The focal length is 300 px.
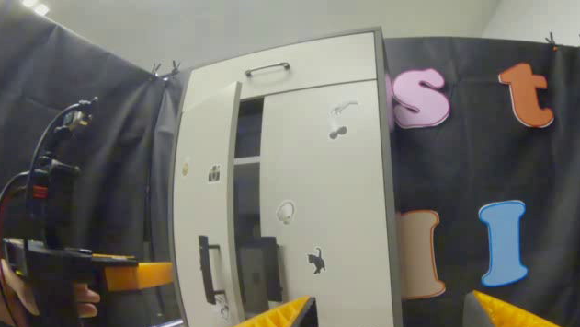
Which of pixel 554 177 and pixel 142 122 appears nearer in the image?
pixel 554 177

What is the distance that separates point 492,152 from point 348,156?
532 mm

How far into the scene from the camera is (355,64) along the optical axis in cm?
59.3

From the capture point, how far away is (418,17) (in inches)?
78.24

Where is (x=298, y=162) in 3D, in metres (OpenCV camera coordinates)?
(0.016, -0.002, 0.577)

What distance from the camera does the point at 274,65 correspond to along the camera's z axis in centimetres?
65.7

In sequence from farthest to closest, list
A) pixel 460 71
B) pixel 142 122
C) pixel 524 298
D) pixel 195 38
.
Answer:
pixel 195 38 > pixel 142 122 > pixel 460 71 > pixel 524 298

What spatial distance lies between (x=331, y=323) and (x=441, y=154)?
24.74 inches

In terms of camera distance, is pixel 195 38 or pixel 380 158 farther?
pixel 195 38

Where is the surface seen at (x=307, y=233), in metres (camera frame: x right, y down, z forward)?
(0.028, 0.146, 0.536)

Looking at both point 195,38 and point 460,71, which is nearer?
point 460,71

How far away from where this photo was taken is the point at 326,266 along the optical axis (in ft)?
1.662

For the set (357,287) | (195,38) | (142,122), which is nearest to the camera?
(357,287)

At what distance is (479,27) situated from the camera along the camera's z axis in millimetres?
1918

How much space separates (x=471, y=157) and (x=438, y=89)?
0.277 meters

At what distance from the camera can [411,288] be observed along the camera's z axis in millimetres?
742

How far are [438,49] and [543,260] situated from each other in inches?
35.68

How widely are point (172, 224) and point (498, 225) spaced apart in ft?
2.921

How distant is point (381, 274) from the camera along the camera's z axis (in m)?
0.463

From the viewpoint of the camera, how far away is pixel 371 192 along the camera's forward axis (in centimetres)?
50.5

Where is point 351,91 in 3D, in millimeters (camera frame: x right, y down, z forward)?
(118, -166, 573)

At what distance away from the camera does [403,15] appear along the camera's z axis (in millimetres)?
1999

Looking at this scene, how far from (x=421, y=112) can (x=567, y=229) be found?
2.137 ft
